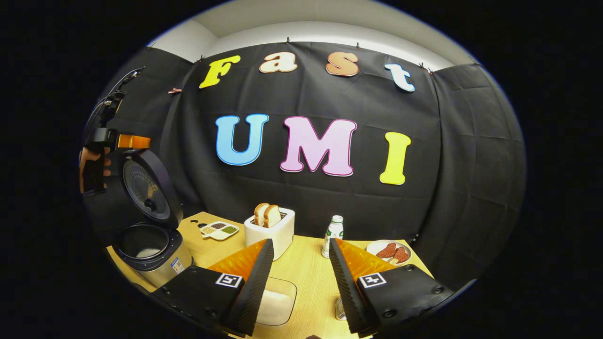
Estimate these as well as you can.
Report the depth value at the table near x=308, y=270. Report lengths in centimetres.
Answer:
41.4 centimetres
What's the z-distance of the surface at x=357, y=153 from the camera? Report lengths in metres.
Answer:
0.679 metres
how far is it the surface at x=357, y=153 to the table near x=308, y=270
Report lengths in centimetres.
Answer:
60.1 centimetres
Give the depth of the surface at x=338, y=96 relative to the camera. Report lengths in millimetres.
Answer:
671 millimetres
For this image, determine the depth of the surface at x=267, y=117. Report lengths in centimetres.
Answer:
71.3 centimetres
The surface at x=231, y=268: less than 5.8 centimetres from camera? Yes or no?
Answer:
no
